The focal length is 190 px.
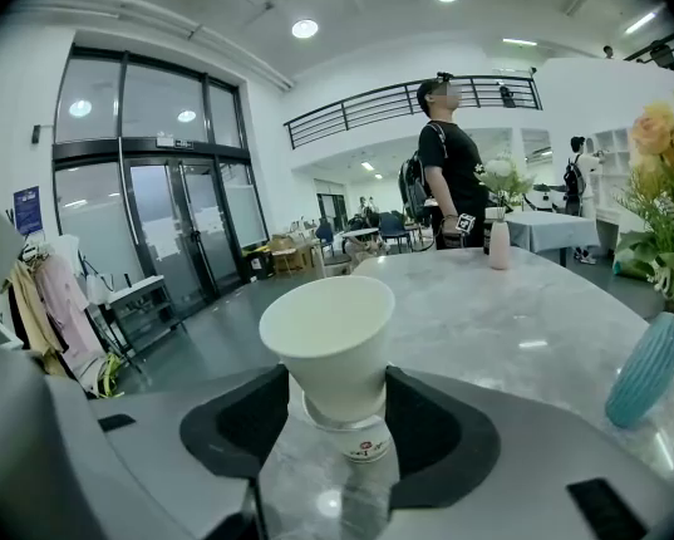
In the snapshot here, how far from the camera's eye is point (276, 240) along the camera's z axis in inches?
139.09

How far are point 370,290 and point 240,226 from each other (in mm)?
3934

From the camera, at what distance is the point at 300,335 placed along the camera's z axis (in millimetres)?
77

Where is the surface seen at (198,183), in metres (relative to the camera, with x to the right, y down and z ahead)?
(-2.314, -1.462, 2.621)

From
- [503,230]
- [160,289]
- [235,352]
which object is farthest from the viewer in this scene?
[160,289]

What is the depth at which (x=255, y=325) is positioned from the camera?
191.0 cm

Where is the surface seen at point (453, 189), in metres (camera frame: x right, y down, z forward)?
(0.575, -0.403, 0.812)

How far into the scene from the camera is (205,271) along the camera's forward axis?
8.935 ft

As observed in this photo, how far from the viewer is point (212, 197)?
287.3 centimetres

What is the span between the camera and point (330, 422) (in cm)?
10.4

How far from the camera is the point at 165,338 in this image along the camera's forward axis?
1.84 metres

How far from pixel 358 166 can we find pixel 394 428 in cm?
562.8

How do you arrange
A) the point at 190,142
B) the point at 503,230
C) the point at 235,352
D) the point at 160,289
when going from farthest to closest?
the point at 190,142, the point at 160,289, the point at 235,352, the point at 503,230

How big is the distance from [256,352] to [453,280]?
1576 millimetres

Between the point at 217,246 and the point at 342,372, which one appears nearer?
the point at 342,372

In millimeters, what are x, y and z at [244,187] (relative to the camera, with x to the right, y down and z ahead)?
(-1911, -1708, 3515)

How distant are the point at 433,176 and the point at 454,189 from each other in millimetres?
139

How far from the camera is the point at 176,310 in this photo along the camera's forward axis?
1959 mm

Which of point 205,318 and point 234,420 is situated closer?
point 234,420

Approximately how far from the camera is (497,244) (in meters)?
0.42

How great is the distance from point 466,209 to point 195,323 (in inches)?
121.98

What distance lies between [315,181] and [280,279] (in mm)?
3186

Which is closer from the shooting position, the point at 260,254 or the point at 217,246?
the point at 217,246
